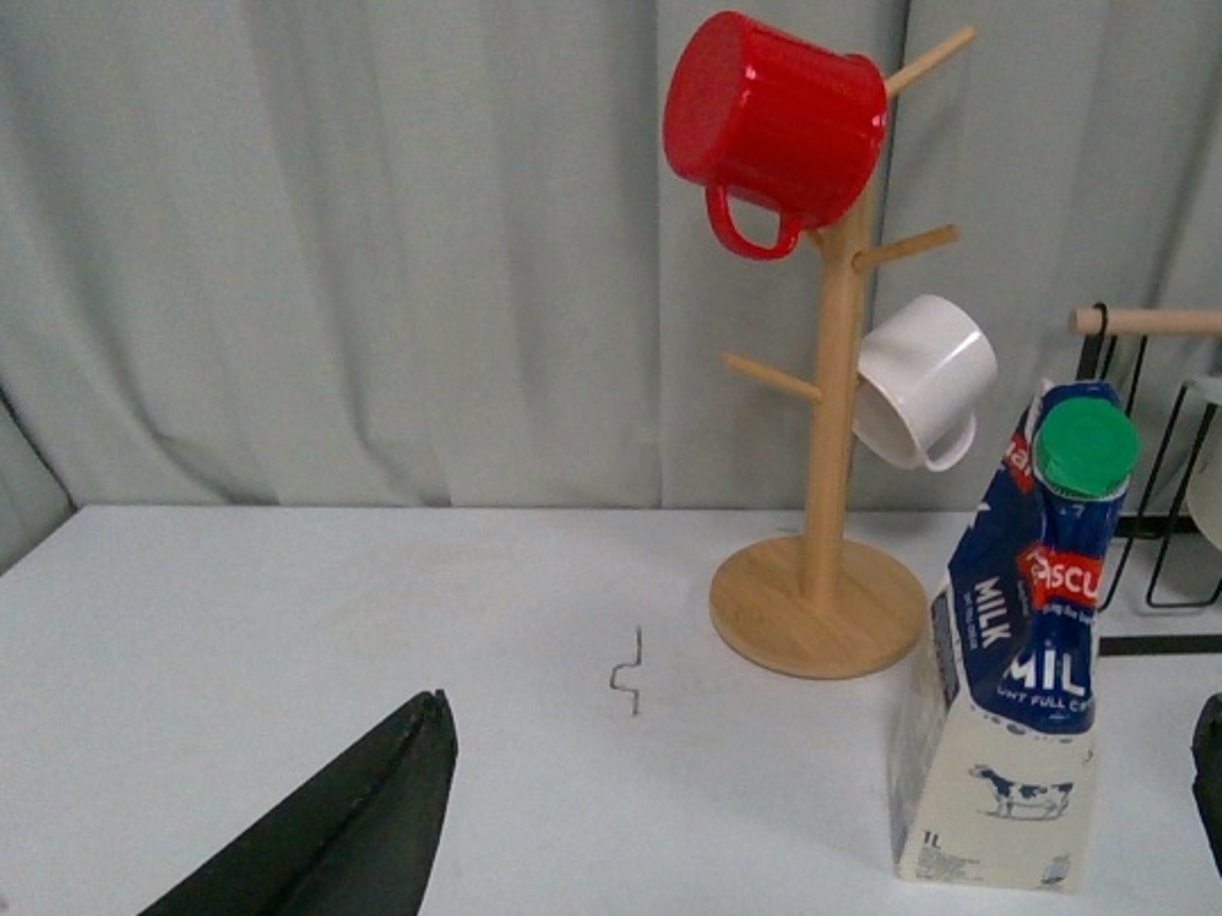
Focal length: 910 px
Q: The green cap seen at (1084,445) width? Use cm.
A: 3.0
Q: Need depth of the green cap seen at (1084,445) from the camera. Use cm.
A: 27.9
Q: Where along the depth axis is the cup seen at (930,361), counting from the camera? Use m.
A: 0.457
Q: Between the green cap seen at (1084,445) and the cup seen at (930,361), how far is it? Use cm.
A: 18.6
